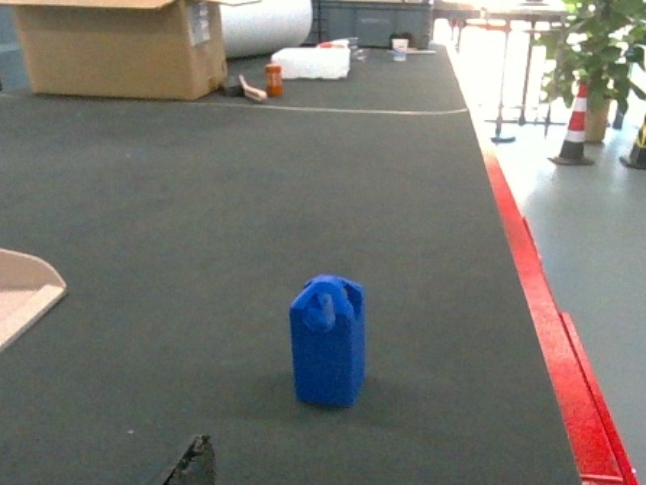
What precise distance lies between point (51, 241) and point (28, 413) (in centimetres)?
35.3

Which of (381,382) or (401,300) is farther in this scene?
(401,300)

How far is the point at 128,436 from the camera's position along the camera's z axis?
40.4cm

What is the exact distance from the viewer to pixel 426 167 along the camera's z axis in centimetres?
100.6

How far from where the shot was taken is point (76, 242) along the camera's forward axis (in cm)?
73.5

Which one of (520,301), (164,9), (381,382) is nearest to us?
(381,382)

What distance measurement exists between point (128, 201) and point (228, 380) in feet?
1.606

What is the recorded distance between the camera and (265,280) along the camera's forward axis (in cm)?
62.5

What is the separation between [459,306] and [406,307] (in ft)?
0.176

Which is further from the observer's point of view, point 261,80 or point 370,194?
point 261,80

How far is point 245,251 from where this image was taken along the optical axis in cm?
70.4

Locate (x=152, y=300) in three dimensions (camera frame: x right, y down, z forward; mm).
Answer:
(-166, 58, 586)

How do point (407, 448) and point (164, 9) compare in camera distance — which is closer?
point (407, 448)

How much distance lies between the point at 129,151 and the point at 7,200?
27.2 centimetres

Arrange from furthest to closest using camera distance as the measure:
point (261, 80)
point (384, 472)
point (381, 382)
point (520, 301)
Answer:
point (261, 80) → point (520, 301) → point (381, 382) → point (384, 472)

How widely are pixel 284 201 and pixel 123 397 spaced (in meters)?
0.465

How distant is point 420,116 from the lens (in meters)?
1.377

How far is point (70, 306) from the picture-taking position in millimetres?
580

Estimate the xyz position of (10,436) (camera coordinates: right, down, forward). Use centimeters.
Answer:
(-21.3, 13.4, 41.0)

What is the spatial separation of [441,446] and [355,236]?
0.393 meters

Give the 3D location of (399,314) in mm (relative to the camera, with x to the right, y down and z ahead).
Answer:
(73, 70, 548)

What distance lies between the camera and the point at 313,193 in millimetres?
897

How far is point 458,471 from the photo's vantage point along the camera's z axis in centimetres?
35.4
